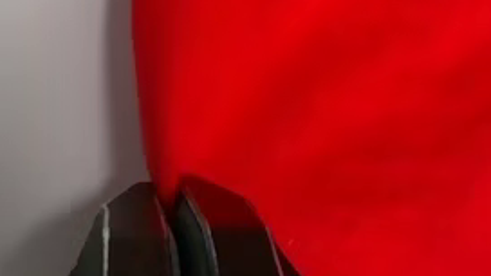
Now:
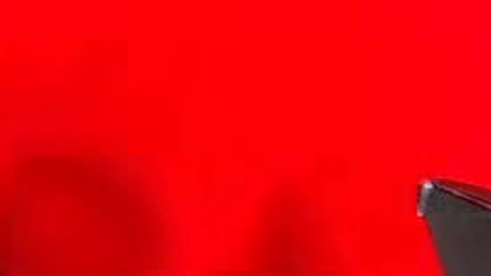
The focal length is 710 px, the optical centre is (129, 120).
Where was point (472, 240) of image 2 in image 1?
on the gripper
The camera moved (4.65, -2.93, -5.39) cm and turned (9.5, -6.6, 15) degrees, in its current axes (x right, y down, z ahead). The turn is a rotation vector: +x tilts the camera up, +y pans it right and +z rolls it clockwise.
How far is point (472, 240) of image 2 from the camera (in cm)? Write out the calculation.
Same point in image 1: it moves with the camera, so can't triangulate
Estimated depth: about 8.8 cm
